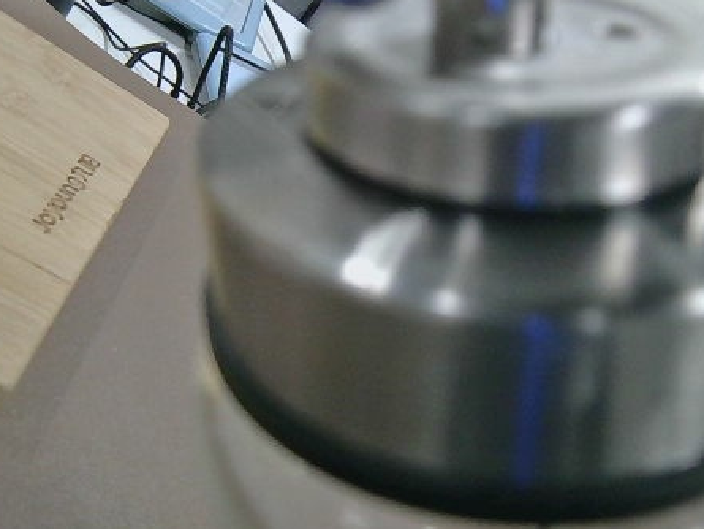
Prompt: Compute the depth of the point at 421,433 in camera coordinates.
Response: 19.9 centimeters.

Prompt: Which of the point at 527,384 and the point at 95,346 is at the greater distance from the camera?
Response: The point at 95,346.

Prompt: What's the camera depth reading for the point at 431,444?
Response: 19.9 centimeters.

Prompt: How far is the point at 358,374 from me, looking through this camera?
Response: 20.0 centimeters.

Prompt: How distant is the point at 133,393 from the point at 527,384?
Response: 18.8 centimeters.

Prompt: The point at 133,393 or the point at 34,30, which one's closer?
Response: The point at 133,393.

Prompt: Let me check the distance from the point at 358,374 to the point at 431,444.
Response: 2.7 centimeters.

